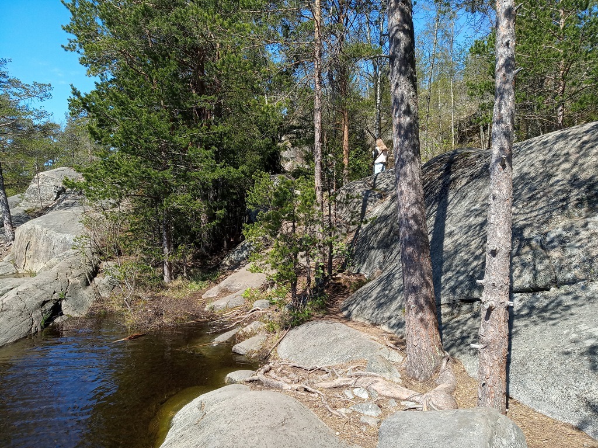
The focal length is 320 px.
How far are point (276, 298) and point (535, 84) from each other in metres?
11.4

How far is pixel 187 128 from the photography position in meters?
13.8

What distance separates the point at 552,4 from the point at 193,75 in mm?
13608

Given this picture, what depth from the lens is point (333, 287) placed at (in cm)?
970

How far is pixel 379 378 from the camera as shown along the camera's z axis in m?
4.91

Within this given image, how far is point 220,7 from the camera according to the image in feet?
40.5

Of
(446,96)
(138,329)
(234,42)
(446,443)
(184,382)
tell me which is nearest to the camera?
(446,443)

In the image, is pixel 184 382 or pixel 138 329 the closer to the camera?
pixel 184 382

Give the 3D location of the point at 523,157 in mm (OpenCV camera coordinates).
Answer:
(4741, -1406, 6812)

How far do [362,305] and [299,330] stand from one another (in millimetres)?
1577

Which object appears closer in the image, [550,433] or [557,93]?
[550,433]

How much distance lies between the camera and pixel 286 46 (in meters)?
7.87

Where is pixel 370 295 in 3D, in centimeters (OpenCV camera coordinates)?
(168, 169, 758)

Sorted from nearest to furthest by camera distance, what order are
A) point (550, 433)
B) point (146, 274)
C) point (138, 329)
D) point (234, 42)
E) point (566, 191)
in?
point (550, 433)
point (566, 191)
point (234, 42)
point (138, 329)
point (146, 274)

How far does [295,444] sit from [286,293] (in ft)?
15.4

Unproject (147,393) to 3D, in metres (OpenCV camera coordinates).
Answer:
(-2.95, 3.31, 6.28)

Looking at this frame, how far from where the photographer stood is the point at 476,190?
24.2 feet

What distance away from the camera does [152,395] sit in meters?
6.24

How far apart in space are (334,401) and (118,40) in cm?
1463

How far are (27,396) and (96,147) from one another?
36.9 meters

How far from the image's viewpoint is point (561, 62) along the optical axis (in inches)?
378

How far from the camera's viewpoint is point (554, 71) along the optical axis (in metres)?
10.1

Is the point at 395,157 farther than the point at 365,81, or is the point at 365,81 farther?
the point at 365,81
